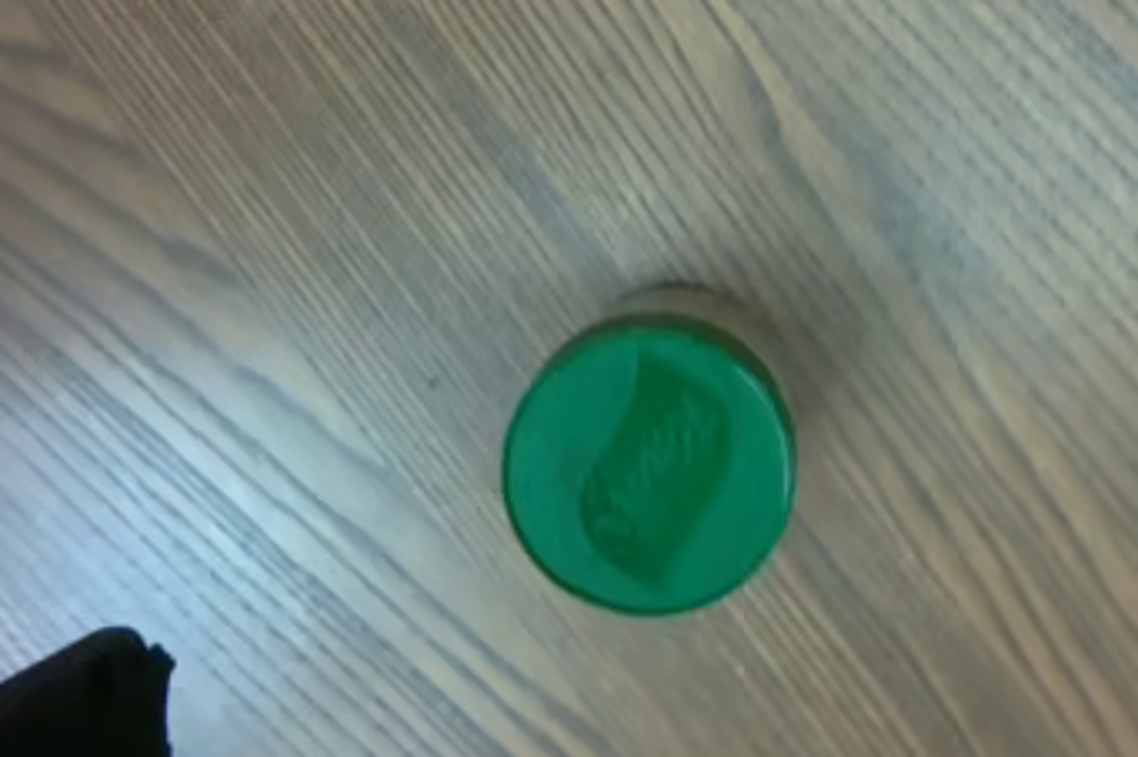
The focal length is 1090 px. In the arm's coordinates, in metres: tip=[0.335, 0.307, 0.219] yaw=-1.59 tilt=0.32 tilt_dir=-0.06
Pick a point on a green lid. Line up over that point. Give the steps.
Green lid: pixel (652, 438)
Going straight down, the gripper lands at: (730, 385)
Offset right in the picture ≈ -0.017 m
Offset up in the picture ≈ -0.011 m
Picture right, in the arm's axes = (cos(yaw), sin(yaw)) = (cos(-1.59), sin(-1.59)) = (-0.019, -1.000)
Picture up, in the arm's axes = (-sin(yaw), cos(yaw)) = (1.000, -0.019)
Move = offset right * picture right + offset up * picture up = -0.017 * (-0.019, -1.000) + (-0.011) * (1.000, -0.019) = (-0.011, 0.017) m
Target = tip + move = (0.335, 0.307) + (-0.011, 0.017) = (0.324, 0.324) m
Length of the move = sqrt((-0.011)^2 + 0.017^2) = 0.02025 m
Lined up before the move (within 0.02 m)? 0.02025 >= 0.02, so no
